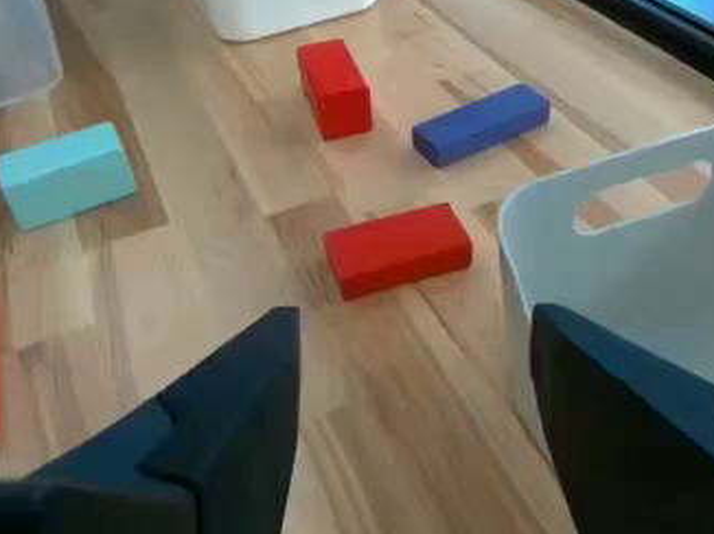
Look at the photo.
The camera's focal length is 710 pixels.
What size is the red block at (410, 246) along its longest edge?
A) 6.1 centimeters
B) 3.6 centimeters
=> A)
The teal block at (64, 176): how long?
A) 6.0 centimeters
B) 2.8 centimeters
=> A)
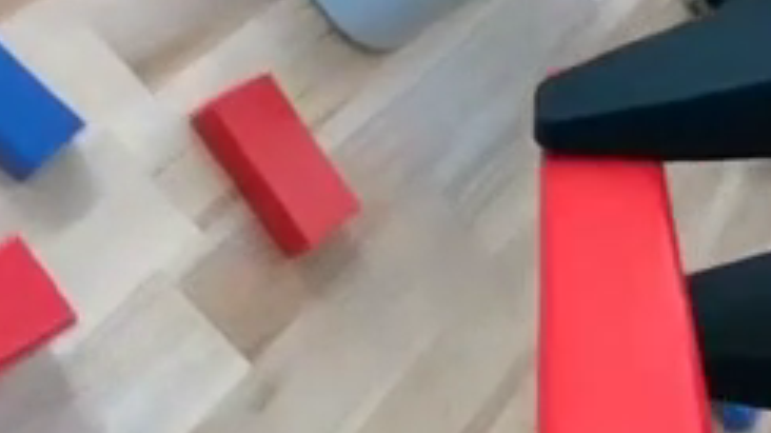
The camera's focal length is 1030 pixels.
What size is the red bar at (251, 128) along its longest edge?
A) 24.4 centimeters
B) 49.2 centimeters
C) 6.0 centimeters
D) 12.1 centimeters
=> C)
